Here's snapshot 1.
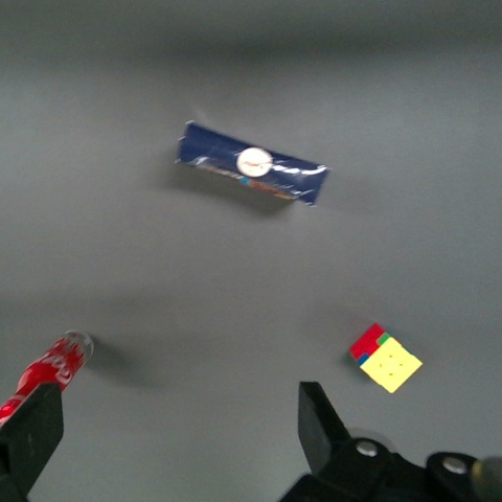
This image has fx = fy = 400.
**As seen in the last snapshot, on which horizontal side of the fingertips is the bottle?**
Left

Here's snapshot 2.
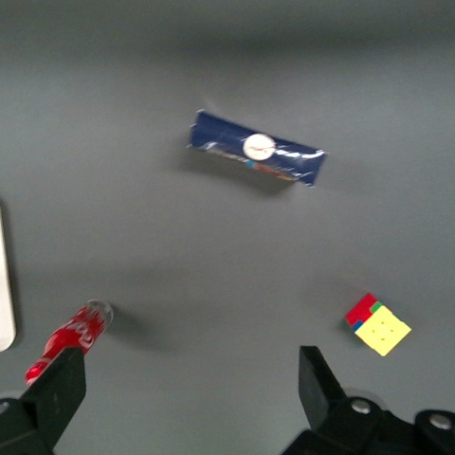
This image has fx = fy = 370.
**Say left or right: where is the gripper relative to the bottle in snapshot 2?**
Right

